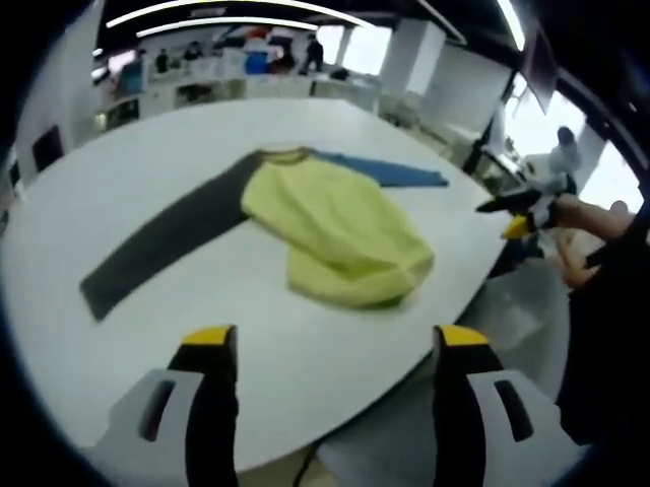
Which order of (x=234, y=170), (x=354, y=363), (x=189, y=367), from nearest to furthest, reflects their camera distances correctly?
(x=189, y=367)
(x=354, y=363)
(x=234, y=170)

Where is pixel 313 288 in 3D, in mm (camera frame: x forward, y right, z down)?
(261, -25, 63)

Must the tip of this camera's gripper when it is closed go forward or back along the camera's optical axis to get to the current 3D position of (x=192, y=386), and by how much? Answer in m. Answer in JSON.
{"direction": "back", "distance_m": 0.069}

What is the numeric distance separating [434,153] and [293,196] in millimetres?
740

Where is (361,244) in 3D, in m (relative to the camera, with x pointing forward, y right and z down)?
(0.304, 0.039, 0.009)

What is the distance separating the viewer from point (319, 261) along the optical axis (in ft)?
0.96

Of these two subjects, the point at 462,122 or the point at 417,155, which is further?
the point at 462,122

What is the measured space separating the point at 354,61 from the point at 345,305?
592.2 cm

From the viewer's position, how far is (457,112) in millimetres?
3537

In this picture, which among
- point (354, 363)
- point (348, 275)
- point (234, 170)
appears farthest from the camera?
point (234, 170)

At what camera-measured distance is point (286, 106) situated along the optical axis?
836 mm

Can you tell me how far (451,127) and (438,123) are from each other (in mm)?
2698

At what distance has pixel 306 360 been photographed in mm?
205

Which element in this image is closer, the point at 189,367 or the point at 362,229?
the point at 189,367

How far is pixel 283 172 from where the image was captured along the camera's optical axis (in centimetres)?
42.8

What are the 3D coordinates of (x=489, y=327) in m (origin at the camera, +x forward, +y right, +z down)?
(0.276, 0.266, 0.153)

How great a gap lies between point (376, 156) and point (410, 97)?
3483 millimetres

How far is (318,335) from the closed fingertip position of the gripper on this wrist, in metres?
0.12

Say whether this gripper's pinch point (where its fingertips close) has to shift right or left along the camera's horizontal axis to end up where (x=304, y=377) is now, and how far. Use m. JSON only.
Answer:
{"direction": "left", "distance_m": 0.028}

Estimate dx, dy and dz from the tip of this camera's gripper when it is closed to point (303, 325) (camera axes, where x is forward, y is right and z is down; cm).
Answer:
(10.9, -3.3, 5.0)

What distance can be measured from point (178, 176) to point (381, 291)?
0.45m

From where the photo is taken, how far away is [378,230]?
0.36 metres

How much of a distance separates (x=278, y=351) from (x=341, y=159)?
46.6 cm

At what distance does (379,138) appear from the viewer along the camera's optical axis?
750mm

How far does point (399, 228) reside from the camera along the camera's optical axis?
0.37m

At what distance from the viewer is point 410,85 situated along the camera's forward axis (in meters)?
3.25

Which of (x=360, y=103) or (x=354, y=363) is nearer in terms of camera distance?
(x=354, y=363)
